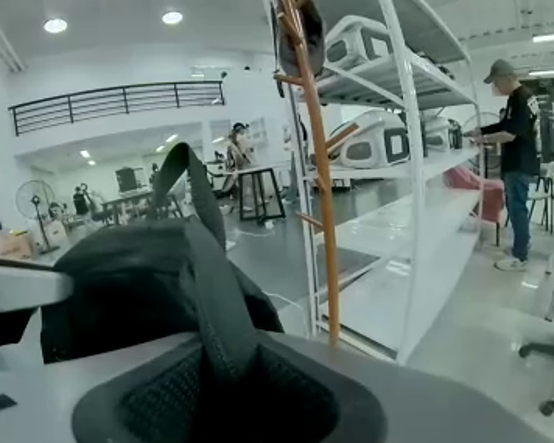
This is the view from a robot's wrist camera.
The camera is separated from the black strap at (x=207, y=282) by 10 cm.
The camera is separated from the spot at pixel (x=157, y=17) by 394 cm.
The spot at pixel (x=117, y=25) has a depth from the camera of 367 cm.
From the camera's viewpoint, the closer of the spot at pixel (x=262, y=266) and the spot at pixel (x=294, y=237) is the spot at pixel (x=262, y=266).
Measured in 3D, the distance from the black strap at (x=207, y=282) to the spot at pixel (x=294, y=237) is 253 cm.
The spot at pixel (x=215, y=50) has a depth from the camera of 573 cm.
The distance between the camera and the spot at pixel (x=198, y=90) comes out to 570 cm.
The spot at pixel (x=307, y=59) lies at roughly 53 cm from the camera.
